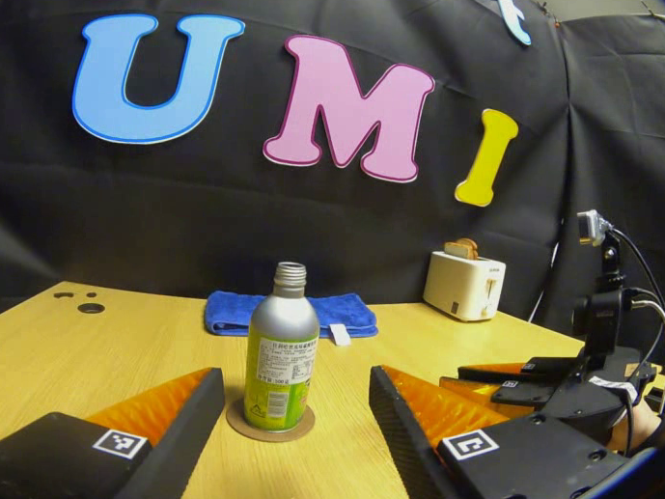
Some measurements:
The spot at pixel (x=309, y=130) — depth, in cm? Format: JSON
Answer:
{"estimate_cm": 55.3}
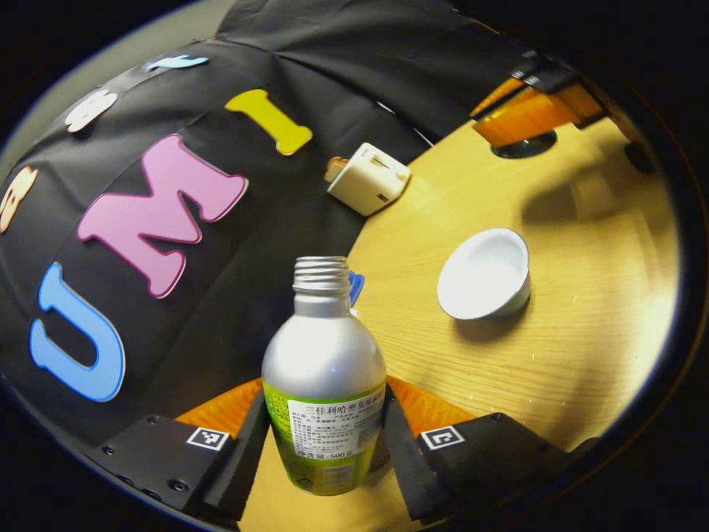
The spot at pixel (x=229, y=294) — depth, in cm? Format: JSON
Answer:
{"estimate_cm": 44.2}
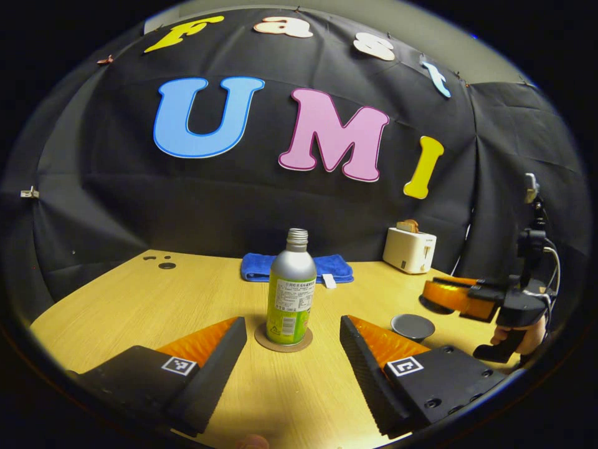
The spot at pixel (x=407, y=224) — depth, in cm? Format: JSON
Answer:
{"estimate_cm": 69.4}
